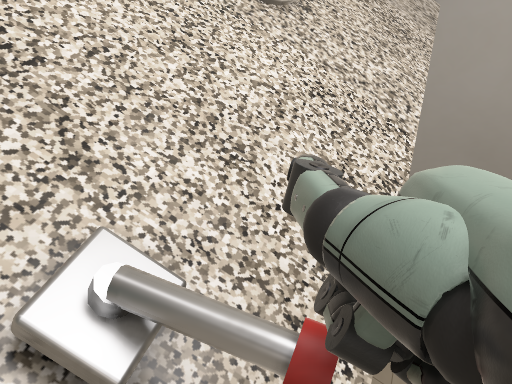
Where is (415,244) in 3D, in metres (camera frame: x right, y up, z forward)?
(0.031, -0.010, 0.092)

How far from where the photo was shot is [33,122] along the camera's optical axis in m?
0.32

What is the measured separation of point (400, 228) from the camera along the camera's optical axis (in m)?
0.10

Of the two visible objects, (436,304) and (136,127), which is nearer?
(436,304)

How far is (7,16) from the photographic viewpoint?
1.215 feet

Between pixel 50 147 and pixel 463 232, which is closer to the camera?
pixel 463 232

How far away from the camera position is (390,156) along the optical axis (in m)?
0.51

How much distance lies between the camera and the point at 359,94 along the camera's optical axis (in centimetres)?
57.0

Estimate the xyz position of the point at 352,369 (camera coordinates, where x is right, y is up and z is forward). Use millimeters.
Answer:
(65, -119, 314)

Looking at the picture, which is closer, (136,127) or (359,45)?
(136,127)

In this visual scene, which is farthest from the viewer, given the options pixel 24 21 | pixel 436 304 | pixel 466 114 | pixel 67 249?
pixel 466 114

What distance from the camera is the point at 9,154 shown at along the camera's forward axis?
0.965ft

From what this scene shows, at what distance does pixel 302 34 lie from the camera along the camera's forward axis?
0.60 metres

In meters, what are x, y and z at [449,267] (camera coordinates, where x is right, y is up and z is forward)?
(0.035, -0.014, 0.085)

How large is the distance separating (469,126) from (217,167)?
126.5 cm

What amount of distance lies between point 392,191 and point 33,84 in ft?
1.10

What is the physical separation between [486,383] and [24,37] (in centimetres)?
39.3

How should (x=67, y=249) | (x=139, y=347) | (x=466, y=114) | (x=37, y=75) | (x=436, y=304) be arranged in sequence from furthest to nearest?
(x=466, y=114) → (x=37, y=75) → (x=67, y=249) → (x=139, y=347) → (x=436, y=304)

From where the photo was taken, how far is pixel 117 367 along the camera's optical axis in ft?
0.71

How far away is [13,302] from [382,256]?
0.702 ft

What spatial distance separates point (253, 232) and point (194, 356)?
0.11 m

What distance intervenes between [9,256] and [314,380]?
0.575ft

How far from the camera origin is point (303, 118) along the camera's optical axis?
1.568 feet
